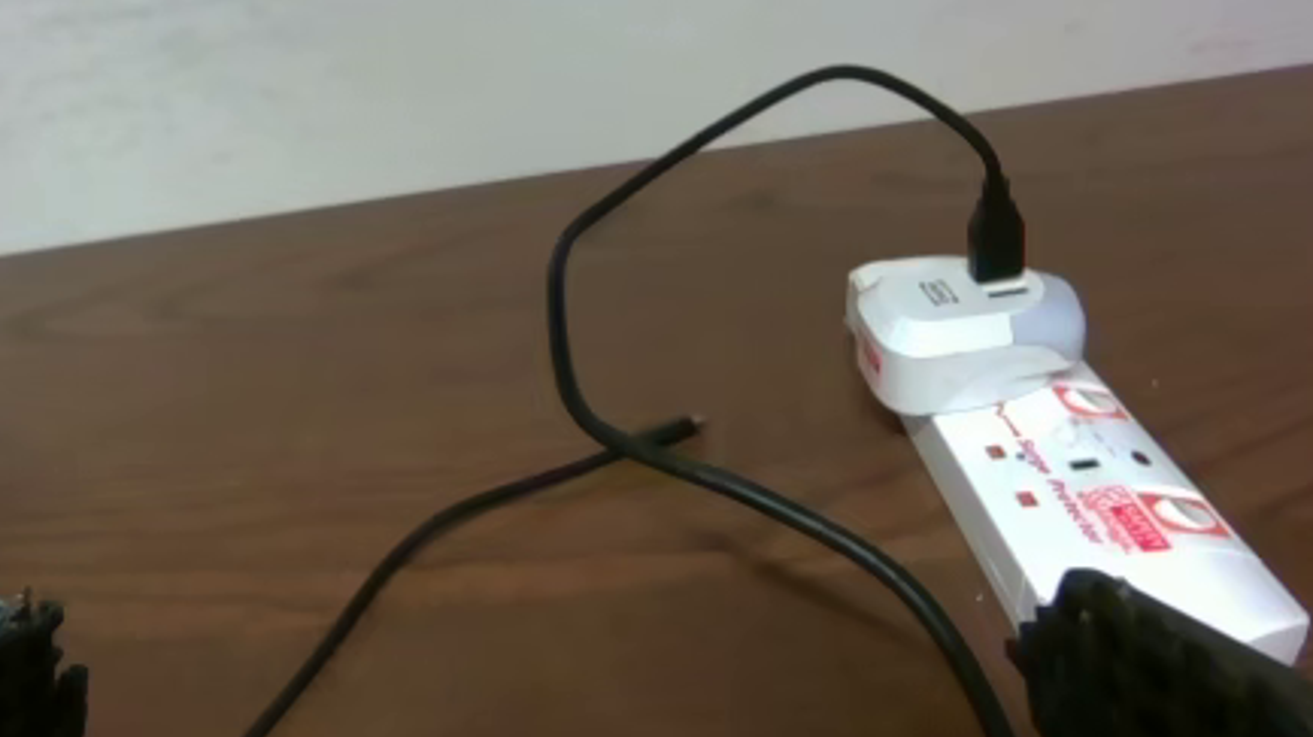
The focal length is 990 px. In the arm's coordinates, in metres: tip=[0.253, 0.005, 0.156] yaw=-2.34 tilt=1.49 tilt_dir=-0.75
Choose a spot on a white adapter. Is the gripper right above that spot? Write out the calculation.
White adapter: at (956, 323)
Going straight down, the gripper lands: below the image
Gap right in the image ≈ 0.122 m
Gap up in the image ≈ 0.213 m
Image right, in the arm's axes = (cos(yaw), sin(yaw)) = (cos(-2.34), sin(-2.34)) = (-0.696, -0.718)
Image up, in the arm's axes = (-sin(yaw), cos(yaw)) = (0.718, -0.696)
Move = gap right × image right + gap up × image up = 0.122 × (-0.696, -0.718) + 0.213 × (0.718, -0.696) = (0.068, -0.236) m
Target = tip + move = (0.253, 0.005) + (0.068, -0.236) = (0.321, -0.231) m
Length of the move = √(0.068² + (-0.236)²) = 0.246 m
Lined up (within 0.02 m)? 0.246 ≥ 0.02, so no
